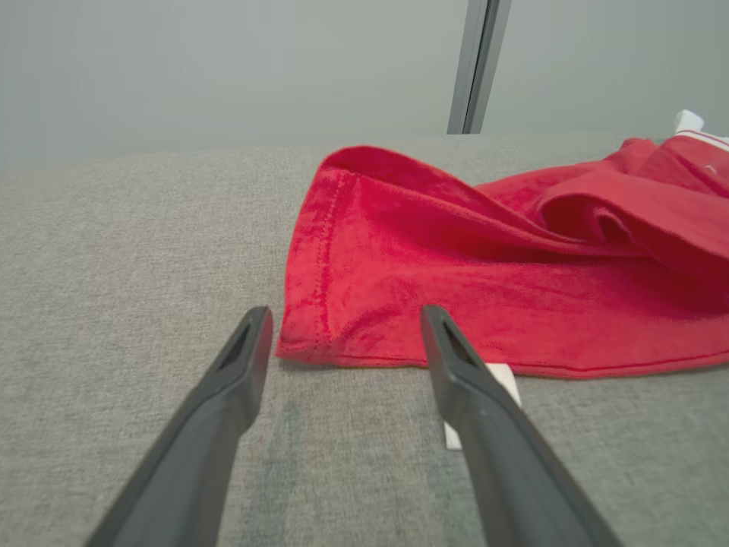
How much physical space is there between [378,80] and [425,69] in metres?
0.07

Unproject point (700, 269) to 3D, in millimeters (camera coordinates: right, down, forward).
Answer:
(126, -2, 137)

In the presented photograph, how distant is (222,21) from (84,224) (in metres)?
0.41

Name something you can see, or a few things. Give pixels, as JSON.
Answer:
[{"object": "label", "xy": [503, 376]}]

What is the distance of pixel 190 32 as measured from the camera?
19.60 inches

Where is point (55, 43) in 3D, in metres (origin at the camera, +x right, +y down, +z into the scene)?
(-0.412, -0.308, 0.476)

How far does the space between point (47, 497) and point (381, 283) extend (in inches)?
5.22

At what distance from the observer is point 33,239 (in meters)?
0.21

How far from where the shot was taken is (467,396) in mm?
74

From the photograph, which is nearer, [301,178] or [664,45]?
[301,178]

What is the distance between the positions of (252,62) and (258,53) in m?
0.01

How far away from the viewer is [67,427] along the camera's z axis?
123 mm

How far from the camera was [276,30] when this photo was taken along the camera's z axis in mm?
515

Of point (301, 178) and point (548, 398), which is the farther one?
point (301, 178)

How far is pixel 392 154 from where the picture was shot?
0.16 m

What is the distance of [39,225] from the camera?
22.4 centimetres

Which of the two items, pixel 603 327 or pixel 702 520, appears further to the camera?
pixel 603 327

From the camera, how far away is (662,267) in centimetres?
15.4
